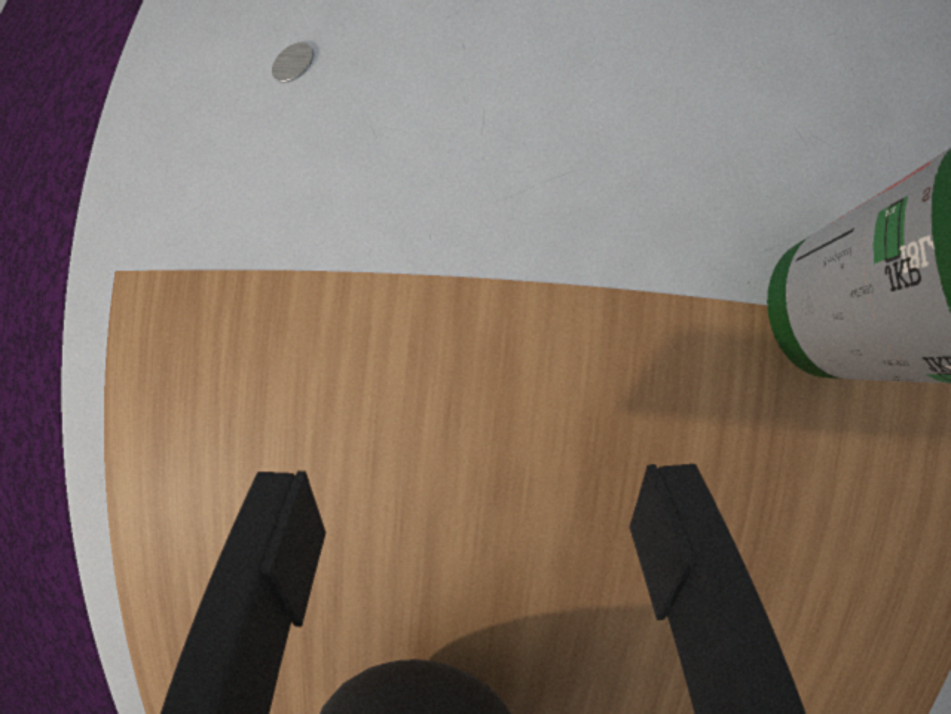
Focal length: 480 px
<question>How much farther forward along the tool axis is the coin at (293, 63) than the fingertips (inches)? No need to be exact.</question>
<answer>I'd say 5 inches.</answer>
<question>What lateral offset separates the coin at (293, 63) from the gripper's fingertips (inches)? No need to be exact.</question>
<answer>About 3 inches left, I think.</answer>
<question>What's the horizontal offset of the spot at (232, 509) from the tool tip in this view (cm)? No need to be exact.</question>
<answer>I'd say 10 centimeters left.</answer>
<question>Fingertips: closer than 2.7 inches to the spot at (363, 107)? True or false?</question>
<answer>False.</answer>
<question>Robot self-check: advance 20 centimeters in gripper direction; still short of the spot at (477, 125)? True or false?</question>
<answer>False.</answer>
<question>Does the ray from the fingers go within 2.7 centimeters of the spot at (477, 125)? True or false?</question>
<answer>False.</answer>
